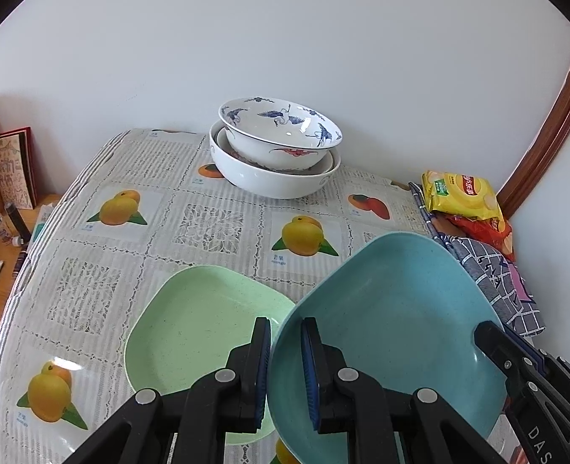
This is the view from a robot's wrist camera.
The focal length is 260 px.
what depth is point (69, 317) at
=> around 0.181 m
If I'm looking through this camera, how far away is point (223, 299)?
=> around 0.236 m
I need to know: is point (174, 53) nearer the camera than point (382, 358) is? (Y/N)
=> N
